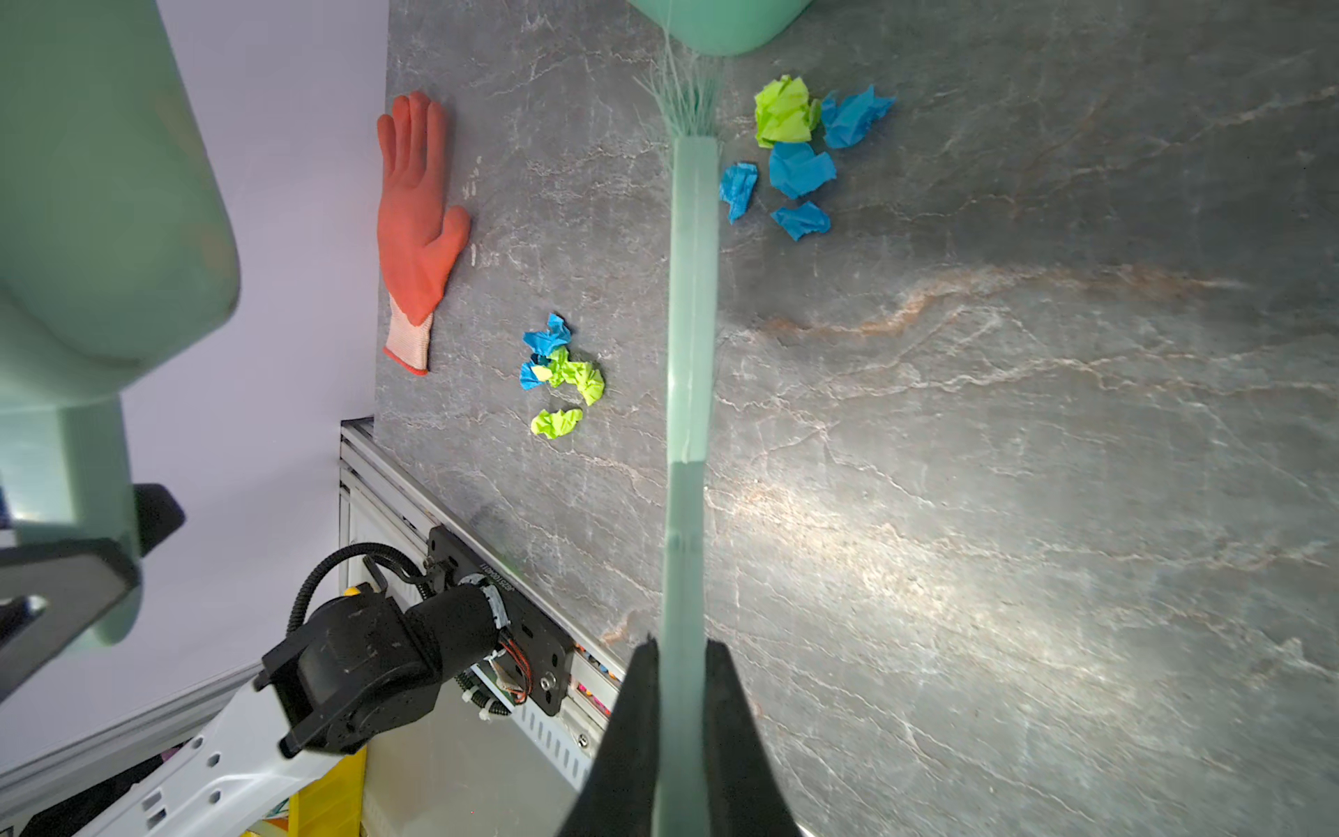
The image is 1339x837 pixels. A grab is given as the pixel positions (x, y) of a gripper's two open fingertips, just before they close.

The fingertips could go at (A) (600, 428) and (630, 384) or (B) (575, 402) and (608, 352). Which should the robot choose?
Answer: B

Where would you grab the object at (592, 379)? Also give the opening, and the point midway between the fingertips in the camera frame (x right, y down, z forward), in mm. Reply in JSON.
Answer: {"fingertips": [[578, 399], [603, 352]], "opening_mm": 40, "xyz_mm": [-60, -17, 324]}

